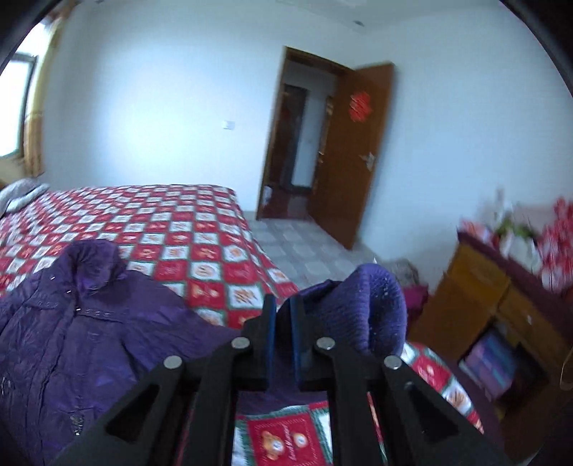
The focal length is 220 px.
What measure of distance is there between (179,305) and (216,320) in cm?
8.7

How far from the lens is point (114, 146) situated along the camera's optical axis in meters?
1.553

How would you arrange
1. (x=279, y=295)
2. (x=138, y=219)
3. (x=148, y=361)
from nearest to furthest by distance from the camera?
(x=148, y=361) → (x=279, y=295) → (x=138, y=219)

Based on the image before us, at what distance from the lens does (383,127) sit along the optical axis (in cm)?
157.0

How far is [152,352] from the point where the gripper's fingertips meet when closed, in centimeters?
33.3

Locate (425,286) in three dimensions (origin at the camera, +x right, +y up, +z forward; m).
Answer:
(0.982, -0.267, 1.236)

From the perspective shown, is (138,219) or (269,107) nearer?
(138,219)

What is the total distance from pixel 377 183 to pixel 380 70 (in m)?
1.157

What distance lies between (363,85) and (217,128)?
5.085 ft

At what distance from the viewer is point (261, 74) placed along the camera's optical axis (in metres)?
1.721

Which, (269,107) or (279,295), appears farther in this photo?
(269,107)

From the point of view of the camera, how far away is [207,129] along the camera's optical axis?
1.871 m

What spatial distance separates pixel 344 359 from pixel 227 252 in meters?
0.643

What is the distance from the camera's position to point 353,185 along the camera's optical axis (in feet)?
6.711

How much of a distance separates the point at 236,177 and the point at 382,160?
148.7cm

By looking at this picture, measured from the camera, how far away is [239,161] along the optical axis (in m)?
2.150

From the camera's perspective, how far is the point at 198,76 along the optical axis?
5.062ft

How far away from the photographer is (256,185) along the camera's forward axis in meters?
2.343

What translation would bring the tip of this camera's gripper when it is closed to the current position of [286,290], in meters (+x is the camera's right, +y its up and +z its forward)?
(0.015, -0.085, 0.475)

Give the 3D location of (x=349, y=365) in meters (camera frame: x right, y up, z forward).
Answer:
(0.023, -0.040, 0.063)

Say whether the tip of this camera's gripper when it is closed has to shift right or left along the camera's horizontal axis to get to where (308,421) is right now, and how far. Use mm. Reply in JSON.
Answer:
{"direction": "right", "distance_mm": 42}

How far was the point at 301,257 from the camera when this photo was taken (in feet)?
6.247

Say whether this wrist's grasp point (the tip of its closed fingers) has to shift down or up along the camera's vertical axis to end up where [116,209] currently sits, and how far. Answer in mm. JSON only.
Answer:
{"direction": "up", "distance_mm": 223}

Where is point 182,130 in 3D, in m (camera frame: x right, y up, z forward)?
(-0.969, 1.141, 1.781)

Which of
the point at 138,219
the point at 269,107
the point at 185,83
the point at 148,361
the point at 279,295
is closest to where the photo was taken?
the point at 148,361

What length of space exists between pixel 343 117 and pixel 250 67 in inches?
44.51
